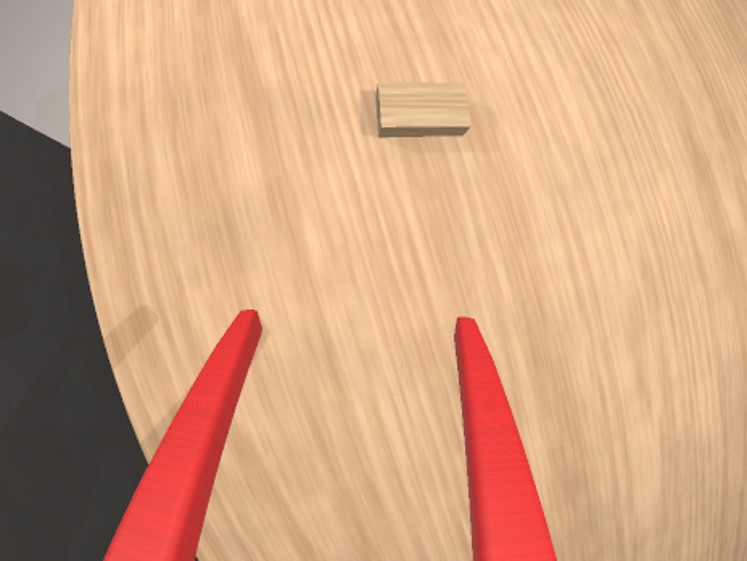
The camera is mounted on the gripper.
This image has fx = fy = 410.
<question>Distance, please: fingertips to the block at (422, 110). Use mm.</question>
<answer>Looks like 185mm.</answer>
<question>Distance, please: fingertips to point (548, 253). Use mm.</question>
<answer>Looks like 211mm.</answer>
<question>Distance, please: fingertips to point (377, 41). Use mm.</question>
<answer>Looks like 248mm.</answer>
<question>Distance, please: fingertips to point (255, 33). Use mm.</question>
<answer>Looks like 265mm.</answer>
